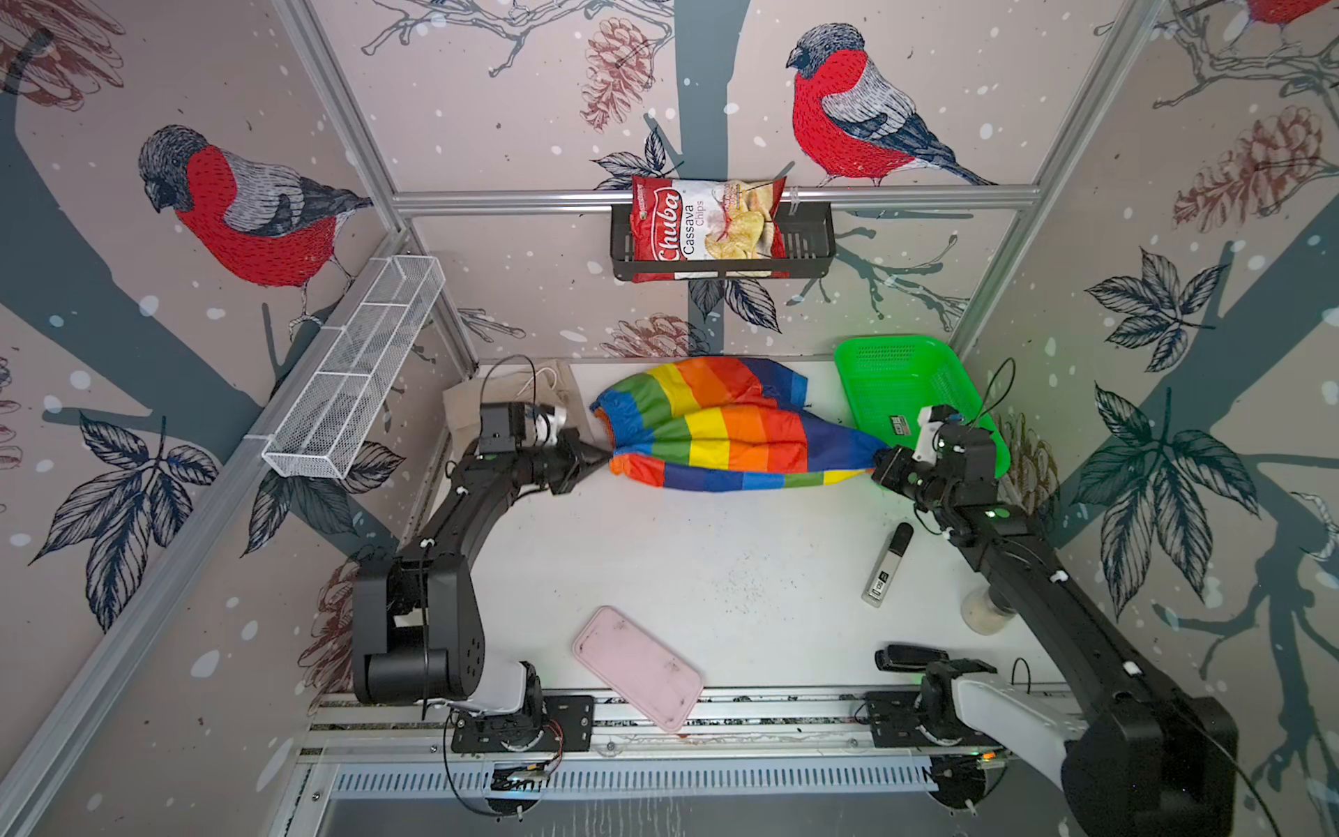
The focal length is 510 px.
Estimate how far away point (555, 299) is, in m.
1.176
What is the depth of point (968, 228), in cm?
102.8
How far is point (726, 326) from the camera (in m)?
1.240
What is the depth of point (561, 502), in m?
0.997
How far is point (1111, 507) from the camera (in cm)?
81.7
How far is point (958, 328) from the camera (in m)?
1.222
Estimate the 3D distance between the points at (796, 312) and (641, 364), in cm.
40.0
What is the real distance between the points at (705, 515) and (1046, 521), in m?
0.651
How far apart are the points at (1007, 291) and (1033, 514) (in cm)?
47.4
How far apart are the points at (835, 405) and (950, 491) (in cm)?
53.5
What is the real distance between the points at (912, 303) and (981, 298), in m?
0.141
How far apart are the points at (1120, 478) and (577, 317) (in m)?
1.072
